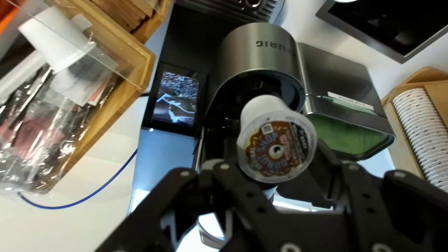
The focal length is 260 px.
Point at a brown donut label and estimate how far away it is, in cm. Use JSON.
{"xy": [277, 148], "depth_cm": 16.0}
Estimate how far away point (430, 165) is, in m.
0.584
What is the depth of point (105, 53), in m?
0.294
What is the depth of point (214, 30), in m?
0.509
